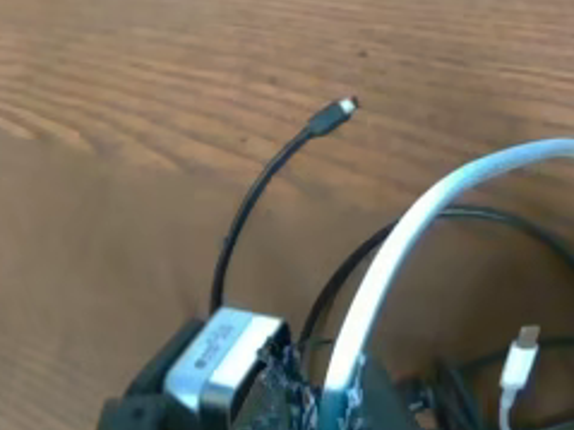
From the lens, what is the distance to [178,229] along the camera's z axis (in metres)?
0.462

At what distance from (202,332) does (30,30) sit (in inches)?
16.88

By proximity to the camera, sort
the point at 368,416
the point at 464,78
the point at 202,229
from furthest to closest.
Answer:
the point at 202,229 > the point at 464,78 > the point at 368,416

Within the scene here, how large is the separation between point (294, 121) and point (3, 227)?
0.219 m

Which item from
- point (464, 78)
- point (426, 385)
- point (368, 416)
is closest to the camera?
point (368, 416)

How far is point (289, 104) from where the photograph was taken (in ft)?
1.495

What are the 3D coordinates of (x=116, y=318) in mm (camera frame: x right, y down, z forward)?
(-98, 59, 460)

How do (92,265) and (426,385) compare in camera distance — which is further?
(92,265)

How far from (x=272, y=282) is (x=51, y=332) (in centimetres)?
15.0

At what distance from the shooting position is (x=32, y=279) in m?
0.502

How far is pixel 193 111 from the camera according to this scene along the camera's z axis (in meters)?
0.489

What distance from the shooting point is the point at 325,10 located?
1.534 ft

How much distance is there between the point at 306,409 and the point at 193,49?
444 mm

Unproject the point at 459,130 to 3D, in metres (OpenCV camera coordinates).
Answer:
(0.090, -0.044, 0.400)

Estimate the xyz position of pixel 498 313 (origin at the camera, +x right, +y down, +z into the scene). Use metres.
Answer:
(0.097, 0.045, 0.361)

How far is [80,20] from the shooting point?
570 mm

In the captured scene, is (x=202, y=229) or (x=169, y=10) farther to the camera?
(x=169, y=10)

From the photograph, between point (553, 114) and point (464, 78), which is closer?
point (553, 114)

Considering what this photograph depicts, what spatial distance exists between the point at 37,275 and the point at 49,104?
12.7 cm

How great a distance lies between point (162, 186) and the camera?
480 mm

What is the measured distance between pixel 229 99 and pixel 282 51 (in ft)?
0.144

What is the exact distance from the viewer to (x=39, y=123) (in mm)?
550

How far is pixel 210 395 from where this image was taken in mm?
220
